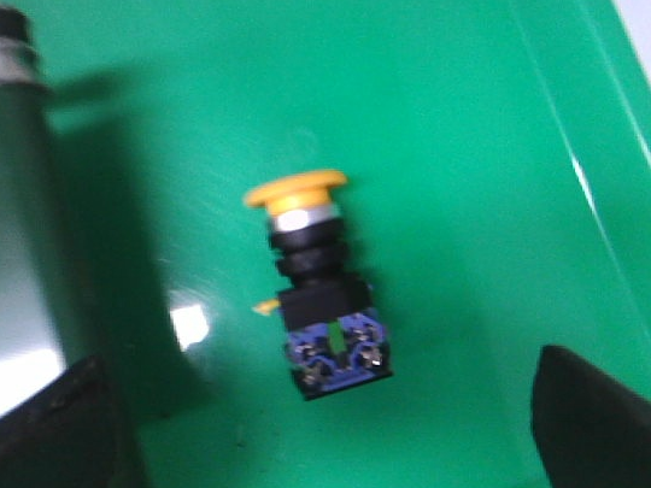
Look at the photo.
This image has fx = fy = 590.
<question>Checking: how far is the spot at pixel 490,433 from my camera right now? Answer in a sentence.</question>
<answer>Relative to the camera, the spot at pixel 490,433 sits at a depth of 23.8 cm.</answer>
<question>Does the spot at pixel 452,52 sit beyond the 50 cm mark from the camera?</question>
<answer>no</answer>
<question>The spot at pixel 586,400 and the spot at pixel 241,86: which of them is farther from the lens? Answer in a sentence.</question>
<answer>Depth comparison of the spot at pixel 586,400 and the spot at pixel 241,86: the farther is the spot at pixel 241,86.</answer>
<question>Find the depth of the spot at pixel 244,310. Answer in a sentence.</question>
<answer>The distance between the lens and the spot at pixel 244,310 is 23.8 cm.</answer>
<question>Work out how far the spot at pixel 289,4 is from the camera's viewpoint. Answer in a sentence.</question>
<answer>The estimated depth of the spot at pixel 289,4 from the camera is 26.2 cm.</answer>
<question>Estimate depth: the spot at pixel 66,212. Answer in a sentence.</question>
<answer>Seen from the camera, the spot at pixel 66,212 lies at a depth of 17.8 cm.</answer>
